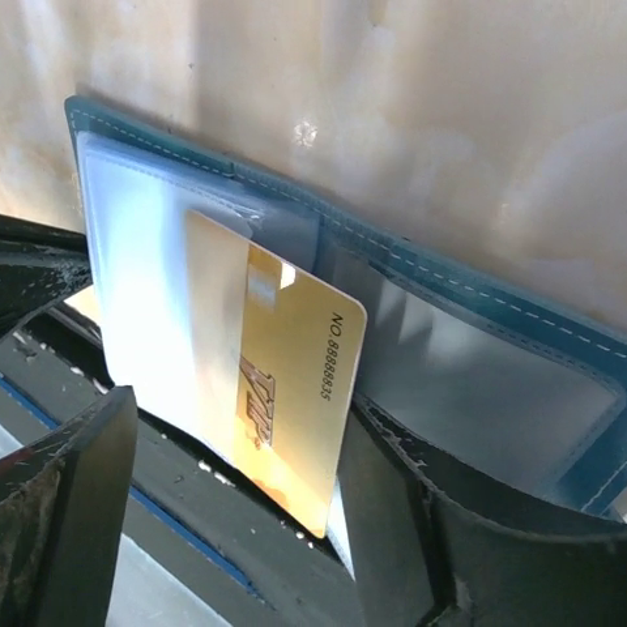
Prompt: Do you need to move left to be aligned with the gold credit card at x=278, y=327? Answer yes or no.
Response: No.

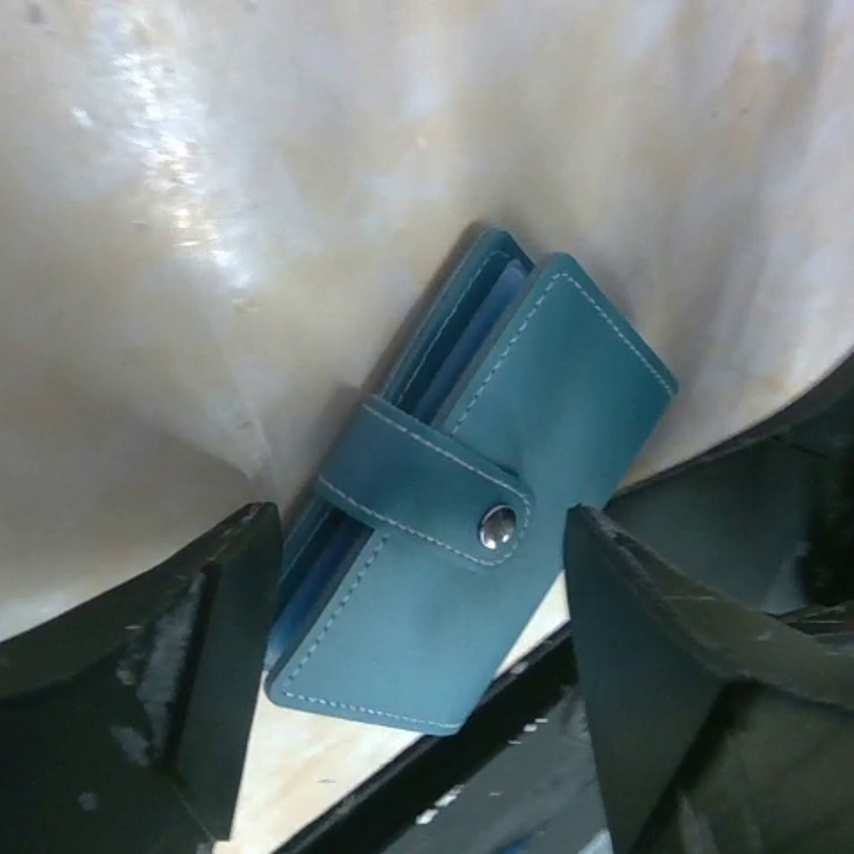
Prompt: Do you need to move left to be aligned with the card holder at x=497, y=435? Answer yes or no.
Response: No.

